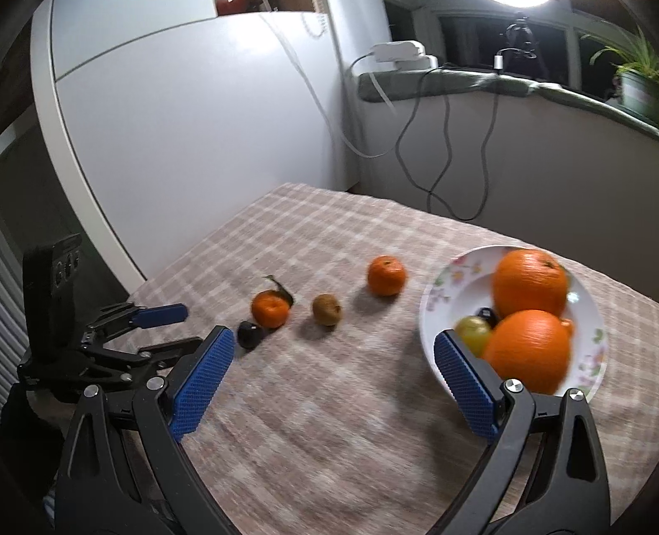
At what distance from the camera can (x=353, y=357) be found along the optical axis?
0.207 meters

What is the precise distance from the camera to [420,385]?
6.83 inches

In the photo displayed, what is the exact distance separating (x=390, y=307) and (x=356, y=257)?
0.281ft

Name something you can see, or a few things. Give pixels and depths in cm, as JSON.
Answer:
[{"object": "green fruit", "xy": [473, 329], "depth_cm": 15.9}, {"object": "kiwi", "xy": [326, 310], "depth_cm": 22.6}, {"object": "floral white plate", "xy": [439, 282], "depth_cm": 20.7}, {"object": "dark plum", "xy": [250, 334], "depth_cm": 22.5}, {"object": "white fridge", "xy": [184, 119], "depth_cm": 33.1}, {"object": "leaf", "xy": [285, 294], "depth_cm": 24.6}]

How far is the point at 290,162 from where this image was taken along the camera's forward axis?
1.774ft

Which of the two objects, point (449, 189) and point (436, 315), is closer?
point (436, 315)

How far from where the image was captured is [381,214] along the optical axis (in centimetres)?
35.5

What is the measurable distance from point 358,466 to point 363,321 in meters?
0.129

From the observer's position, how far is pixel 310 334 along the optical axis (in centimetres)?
23.4

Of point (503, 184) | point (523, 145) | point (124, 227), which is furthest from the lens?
point (503, 184)

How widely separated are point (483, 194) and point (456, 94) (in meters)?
0.243

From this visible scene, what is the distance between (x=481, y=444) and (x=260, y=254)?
12.90 inches

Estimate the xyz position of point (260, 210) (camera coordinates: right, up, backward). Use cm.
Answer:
(-12.5, 10.2, -44.5)

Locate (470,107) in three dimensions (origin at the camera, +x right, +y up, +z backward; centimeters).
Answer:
(28.6, 32.3, -39.1)

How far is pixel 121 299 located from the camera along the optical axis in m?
0.338

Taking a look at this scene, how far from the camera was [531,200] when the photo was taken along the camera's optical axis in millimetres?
428

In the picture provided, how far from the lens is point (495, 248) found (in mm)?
215

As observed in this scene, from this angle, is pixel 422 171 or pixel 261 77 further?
pixel 422 171
